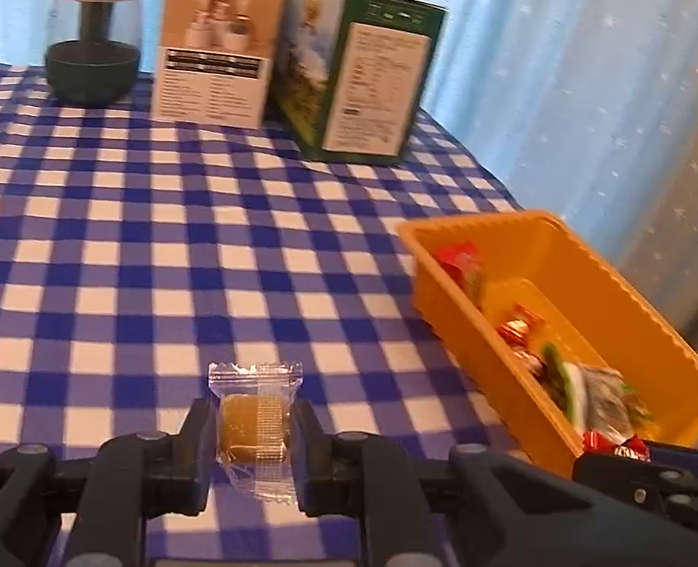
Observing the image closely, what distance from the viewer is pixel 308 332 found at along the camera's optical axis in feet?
1.32

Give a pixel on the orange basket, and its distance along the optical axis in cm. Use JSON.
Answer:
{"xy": [628, 299], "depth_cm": 46.2}

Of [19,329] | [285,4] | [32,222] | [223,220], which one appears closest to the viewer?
[19,329]

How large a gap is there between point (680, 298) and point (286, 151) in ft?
3.54

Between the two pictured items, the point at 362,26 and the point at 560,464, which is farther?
the point at 362,26

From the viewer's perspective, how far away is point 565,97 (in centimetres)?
92.4

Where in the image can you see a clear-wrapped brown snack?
(255,424)

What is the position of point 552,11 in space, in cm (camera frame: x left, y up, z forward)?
(-37.3, 46.5, 82.5)

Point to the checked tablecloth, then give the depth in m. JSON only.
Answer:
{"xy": [35, 269], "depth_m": 0.365}

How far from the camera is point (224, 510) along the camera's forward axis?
0.903 ft

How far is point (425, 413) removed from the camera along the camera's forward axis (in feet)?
1.23

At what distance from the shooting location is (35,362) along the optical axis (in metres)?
0.30

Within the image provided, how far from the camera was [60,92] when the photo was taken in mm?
571

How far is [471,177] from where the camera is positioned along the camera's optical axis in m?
0.69

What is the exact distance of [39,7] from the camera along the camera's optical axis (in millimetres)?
753

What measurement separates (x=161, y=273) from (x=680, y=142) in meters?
1.13

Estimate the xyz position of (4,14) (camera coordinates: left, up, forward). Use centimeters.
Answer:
(60.0, 49.6, 75.4)

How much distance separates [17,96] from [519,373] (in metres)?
0.65

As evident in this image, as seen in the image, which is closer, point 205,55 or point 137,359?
point 137,359

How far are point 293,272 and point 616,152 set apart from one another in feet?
2.79
